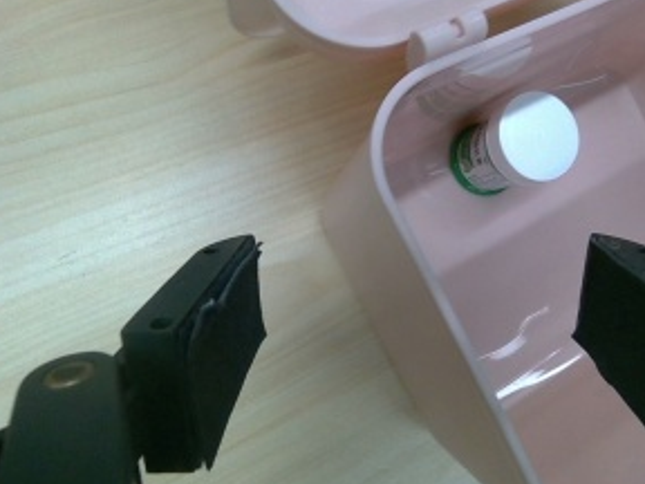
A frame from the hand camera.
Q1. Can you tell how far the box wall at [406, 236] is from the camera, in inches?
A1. ~4.6 inches

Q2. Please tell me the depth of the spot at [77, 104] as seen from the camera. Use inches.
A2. ~9.1 inches

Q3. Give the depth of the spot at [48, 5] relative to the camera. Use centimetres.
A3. ~23.2 centimetres

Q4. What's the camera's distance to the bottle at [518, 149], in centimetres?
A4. ~19.9 centimetres

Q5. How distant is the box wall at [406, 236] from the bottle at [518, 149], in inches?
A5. ~4.3 inches

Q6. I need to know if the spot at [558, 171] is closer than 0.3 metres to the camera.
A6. Yes

